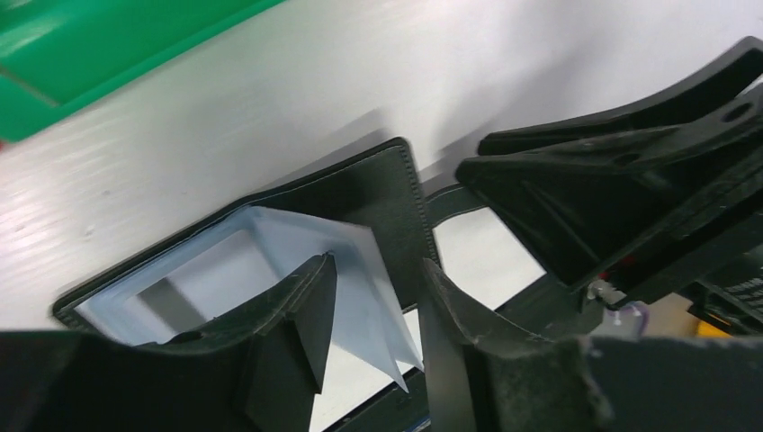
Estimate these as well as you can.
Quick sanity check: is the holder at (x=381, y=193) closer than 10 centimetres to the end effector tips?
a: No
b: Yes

b

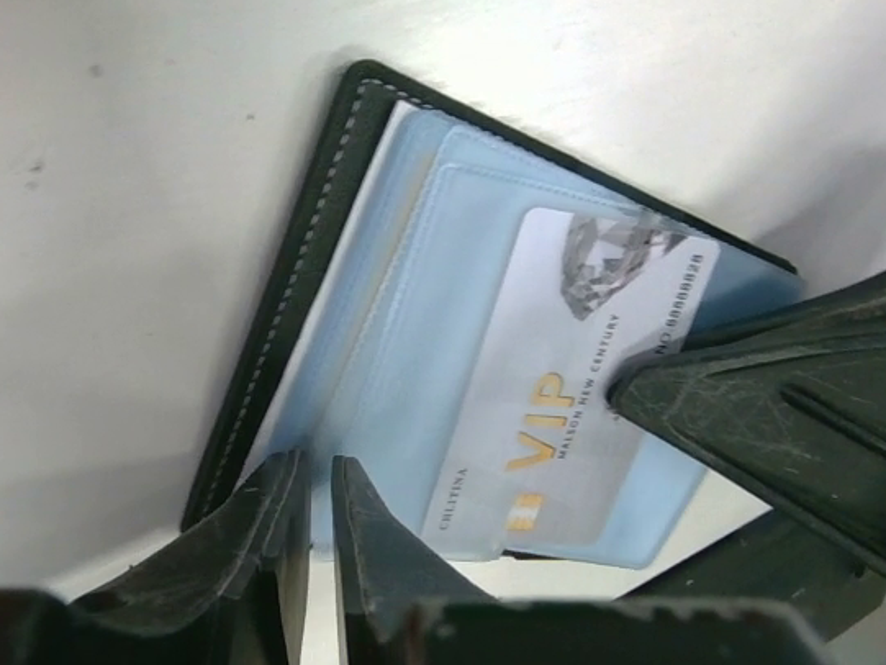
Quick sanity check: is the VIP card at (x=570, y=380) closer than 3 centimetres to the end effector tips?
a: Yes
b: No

b

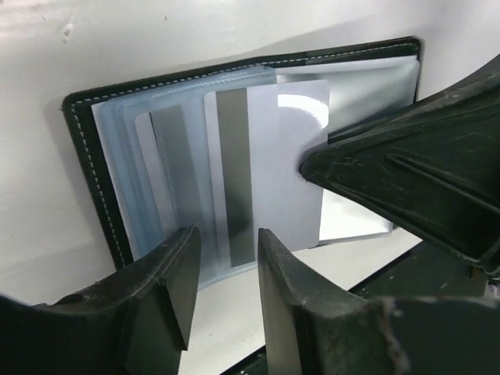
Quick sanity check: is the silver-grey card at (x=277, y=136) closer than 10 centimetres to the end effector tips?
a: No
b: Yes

b

